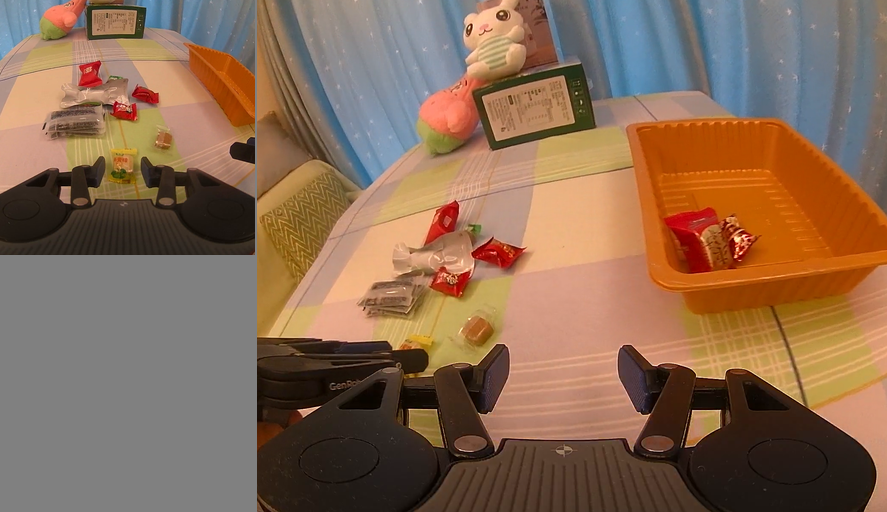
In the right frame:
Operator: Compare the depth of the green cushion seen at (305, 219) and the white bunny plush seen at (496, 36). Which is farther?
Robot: The green cushion
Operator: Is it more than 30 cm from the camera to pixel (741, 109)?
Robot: Yes
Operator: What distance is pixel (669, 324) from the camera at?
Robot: 22.9 cm
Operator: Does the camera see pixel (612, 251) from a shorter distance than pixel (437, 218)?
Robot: Yes
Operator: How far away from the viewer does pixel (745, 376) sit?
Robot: 8.0 cm
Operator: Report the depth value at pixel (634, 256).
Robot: 29.3 cm
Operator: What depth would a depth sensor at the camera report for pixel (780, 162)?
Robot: 33.0 cm
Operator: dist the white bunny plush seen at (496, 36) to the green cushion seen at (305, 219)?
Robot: 105.8 cm
